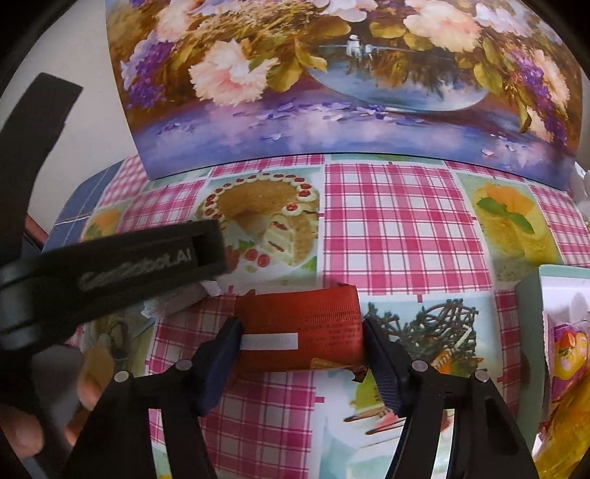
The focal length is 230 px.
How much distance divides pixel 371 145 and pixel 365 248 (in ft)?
0.355

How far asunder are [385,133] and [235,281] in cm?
17.8

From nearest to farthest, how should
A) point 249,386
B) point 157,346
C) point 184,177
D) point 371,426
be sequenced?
point 371,426, point 249,386, point 157,346, point 184,177

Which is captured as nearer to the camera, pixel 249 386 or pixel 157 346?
pixel 249 386

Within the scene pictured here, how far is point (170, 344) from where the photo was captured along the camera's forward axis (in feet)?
0.427

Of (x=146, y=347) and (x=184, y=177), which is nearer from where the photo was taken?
(x=146, y=347)

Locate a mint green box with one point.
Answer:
(528,295)

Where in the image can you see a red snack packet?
[299, 325]

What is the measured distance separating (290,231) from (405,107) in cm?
15.1

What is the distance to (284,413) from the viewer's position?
0.320ft

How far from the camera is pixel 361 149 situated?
0.196m

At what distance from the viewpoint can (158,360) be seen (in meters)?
0.125

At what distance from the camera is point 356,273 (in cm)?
13.6

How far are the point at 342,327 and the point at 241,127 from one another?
0.645 feet

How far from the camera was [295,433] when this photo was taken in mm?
90

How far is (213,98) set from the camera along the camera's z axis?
180 millimetres

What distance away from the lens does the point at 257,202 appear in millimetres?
186

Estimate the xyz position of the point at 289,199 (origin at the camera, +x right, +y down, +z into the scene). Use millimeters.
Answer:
(-4, -32, 181)

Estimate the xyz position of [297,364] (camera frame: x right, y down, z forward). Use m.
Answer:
(0.001, 0.057, 0.092)

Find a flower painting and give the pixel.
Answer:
[332,91]
